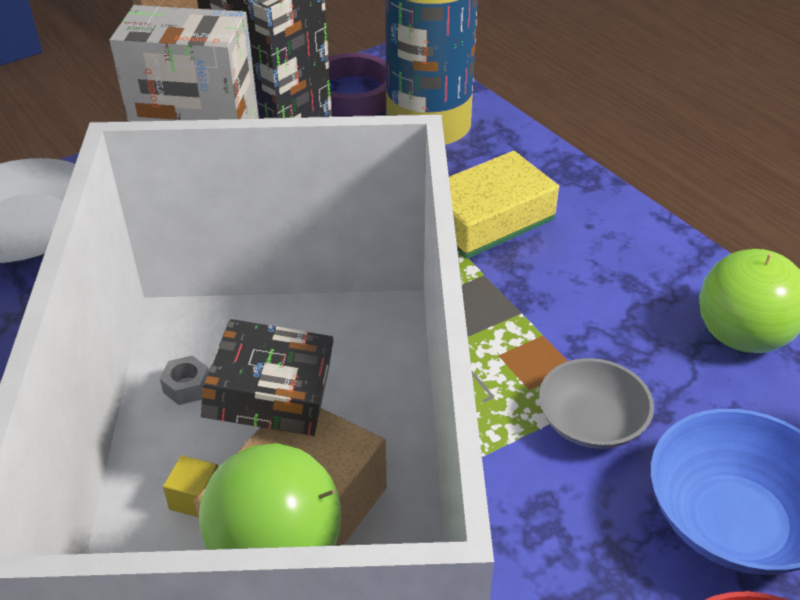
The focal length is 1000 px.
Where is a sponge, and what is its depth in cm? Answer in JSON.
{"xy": [499, 202], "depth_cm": 87.8}
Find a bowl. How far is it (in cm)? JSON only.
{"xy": [596, 403], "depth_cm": 75.6}
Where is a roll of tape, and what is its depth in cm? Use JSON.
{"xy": [361, 69], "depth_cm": 110.3}
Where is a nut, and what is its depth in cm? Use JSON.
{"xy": [182, 372], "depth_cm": 77.3}
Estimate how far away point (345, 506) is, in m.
0.644
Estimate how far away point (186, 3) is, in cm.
220.1
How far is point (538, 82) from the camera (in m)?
2.258
